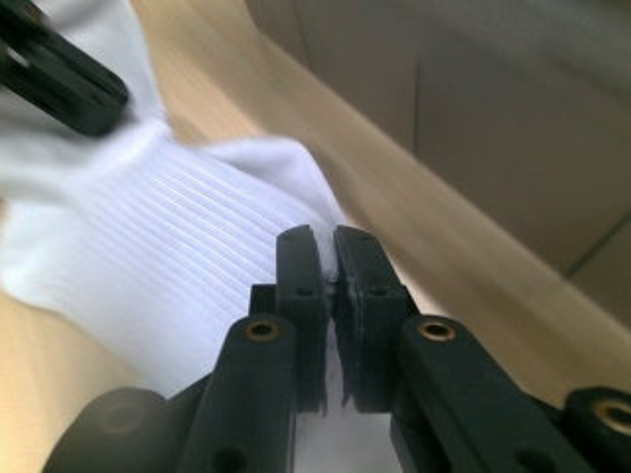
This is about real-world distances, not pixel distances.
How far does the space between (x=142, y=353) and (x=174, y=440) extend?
0.251ft

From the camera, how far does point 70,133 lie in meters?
0.183

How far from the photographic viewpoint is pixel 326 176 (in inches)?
6.15

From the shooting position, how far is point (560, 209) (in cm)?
10.5

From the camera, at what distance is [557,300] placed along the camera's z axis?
4.94 inches

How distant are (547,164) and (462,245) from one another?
0.143 ft

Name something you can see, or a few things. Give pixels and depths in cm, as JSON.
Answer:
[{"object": "sock", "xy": [166, 259], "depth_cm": 13.9}]

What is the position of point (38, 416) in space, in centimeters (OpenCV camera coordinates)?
(-9.1, 5.9, 13.3)

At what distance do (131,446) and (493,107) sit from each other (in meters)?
0.096

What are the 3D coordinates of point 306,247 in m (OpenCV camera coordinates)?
(-0.002, 0.002, 0.095)

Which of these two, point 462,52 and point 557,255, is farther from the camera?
point 557,255

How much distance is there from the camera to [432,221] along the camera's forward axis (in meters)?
0.143

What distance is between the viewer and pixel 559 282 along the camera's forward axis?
127mm

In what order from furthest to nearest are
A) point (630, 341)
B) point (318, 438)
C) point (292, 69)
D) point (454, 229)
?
point (292, 69)
point (454, 229)
point (630, 341)
point (318, 438)

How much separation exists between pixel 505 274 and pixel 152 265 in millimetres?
111

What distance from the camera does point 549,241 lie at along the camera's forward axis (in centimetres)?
11.9

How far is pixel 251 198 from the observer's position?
0.141 m

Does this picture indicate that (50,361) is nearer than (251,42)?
Yes
